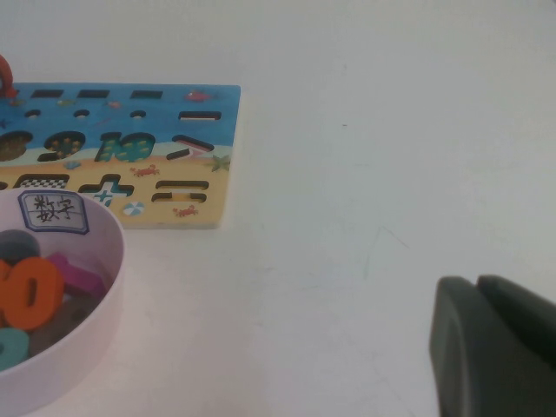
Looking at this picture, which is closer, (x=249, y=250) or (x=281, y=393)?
(x=281, y=393)

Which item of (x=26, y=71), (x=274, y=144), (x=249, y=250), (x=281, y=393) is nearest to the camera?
(x=281, y=393)

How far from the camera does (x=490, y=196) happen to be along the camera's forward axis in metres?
0.342

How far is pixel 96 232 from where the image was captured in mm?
295

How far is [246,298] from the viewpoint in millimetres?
290

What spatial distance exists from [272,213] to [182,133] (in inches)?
4.58

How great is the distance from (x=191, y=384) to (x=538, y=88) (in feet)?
1.233

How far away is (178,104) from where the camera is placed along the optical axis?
17.62 inches

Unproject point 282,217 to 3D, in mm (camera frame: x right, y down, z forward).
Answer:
(8, 2, 339)

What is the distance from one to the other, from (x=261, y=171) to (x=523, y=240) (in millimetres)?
175

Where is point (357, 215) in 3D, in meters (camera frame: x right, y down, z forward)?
(0.055, 0.001, 0.336)

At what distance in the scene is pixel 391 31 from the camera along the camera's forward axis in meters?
0.538

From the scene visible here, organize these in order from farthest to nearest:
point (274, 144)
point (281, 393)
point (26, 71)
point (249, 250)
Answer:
point (26, 71), point (274, 144), point (249, 250), point (281, 393)

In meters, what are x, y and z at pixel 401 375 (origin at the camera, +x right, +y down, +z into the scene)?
(0.061, 0.075, 0.245)

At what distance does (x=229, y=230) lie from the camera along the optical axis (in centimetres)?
33.2

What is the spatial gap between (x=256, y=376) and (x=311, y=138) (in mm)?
211

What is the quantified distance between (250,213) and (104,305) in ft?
0.411

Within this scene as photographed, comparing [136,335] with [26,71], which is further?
[26,71]

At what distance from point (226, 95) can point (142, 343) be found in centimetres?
25.5

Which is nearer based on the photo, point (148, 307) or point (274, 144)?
point (148, 307)

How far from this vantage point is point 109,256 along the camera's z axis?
0.289 m

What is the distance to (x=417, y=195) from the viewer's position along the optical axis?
1.143 ft

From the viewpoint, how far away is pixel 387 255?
307mm
